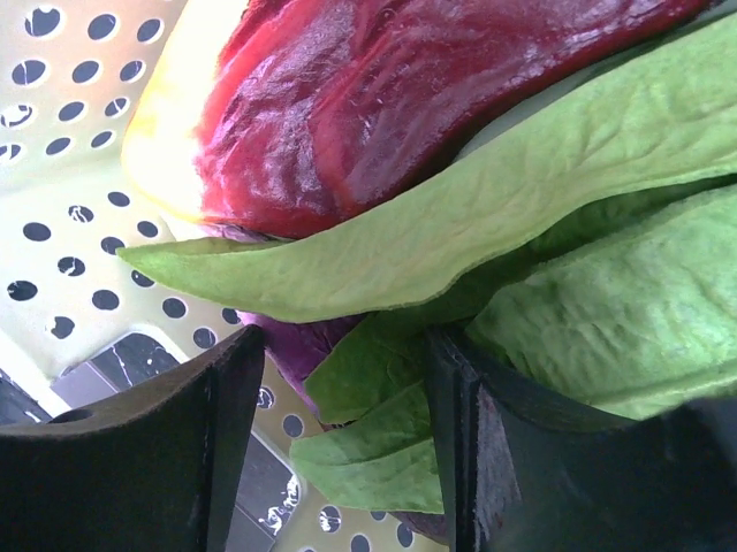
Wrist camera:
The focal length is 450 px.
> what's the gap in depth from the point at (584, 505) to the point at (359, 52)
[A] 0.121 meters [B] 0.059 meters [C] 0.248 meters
[B]
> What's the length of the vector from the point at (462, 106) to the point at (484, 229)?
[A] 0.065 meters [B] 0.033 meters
[B]
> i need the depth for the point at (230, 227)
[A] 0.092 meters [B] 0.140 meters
[B]
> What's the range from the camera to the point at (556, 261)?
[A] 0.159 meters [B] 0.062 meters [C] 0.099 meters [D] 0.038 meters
[C]
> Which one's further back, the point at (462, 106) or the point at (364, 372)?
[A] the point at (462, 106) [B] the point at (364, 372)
[B]
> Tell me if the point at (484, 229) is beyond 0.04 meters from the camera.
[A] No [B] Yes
[B]
